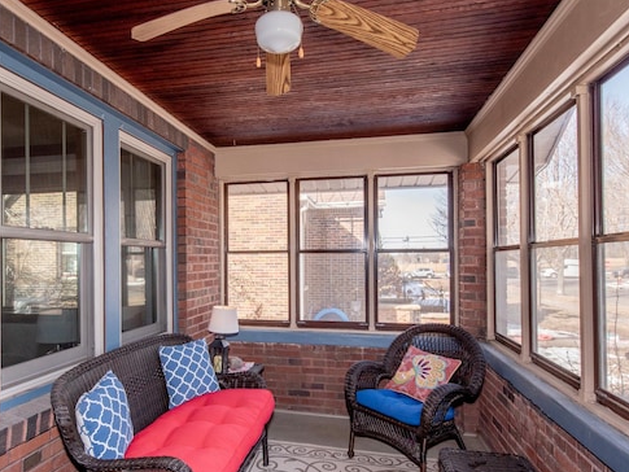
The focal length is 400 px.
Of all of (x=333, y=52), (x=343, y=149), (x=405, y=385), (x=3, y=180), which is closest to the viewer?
(x=3, y=180)

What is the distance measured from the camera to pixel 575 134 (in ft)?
6.96

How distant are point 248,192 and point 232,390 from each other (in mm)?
2211

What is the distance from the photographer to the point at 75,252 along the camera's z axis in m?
2.36

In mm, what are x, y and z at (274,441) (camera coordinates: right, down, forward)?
(-328, 1673, 3133)

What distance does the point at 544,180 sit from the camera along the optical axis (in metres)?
2.52

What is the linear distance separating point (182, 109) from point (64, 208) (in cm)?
124

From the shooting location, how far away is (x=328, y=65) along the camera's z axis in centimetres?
242

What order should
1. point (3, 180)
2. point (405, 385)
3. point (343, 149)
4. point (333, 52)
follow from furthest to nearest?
point (343, 149)
point (405, 385)
point (333, 52)
point (3, 180)

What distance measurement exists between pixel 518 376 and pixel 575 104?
159 centimetres

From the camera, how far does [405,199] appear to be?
3.94 metres

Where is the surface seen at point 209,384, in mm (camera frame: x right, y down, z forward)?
(-730, 1032, 2690)

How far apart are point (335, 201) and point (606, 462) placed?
2985mm

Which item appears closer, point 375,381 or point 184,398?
point 184,398

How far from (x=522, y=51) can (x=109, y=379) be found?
9.25 feet

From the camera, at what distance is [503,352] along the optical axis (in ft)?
9.94

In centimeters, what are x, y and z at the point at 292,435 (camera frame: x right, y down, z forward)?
(-19, 169, 327)

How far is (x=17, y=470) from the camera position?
1.69m

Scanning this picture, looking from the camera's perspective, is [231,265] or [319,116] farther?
[231,265]

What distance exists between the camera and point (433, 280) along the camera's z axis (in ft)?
12.6

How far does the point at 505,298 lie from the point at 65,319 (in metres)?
3.15

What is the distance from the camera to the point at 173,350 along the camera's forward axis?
259cm

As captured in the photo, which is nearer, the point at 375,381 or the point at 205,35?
the point at 205,35
